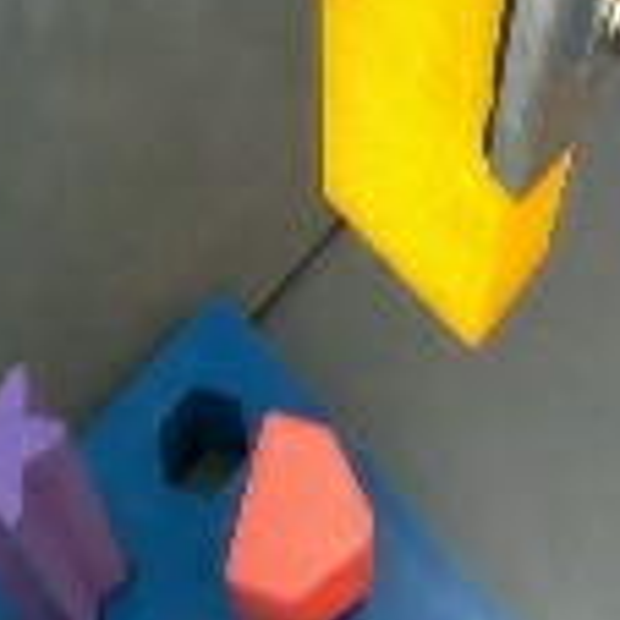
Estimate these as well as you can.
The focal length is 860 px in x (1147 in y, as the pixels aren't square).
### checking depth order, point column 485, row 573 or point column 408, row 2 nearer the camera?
point column 408, row 2

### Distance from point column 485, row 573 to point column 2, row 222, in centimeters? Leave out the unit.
26.3

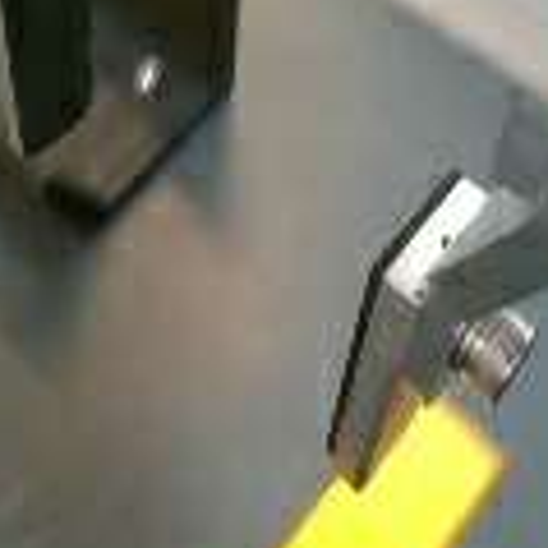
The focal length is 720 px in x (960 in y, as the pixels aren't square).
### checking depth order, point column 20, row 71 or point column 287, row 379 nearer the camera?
point column 20, row 71

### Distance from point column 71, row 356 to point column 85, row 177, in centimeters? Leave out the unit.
5.6

